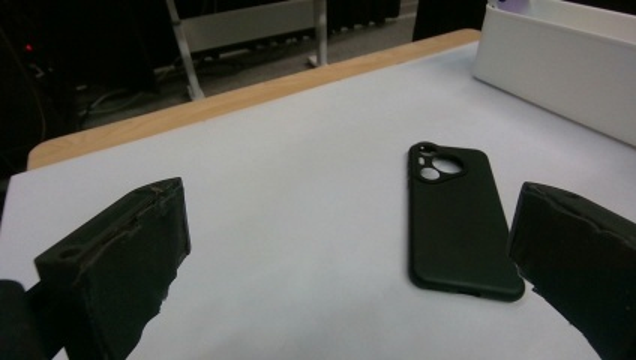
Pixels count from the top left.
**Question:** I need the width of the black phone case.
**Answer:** 3.0 inches

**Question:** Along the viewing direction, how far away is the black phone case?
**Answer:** 9.2 inches

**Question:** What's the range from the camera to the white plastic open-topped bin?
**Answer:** 14.2 inches

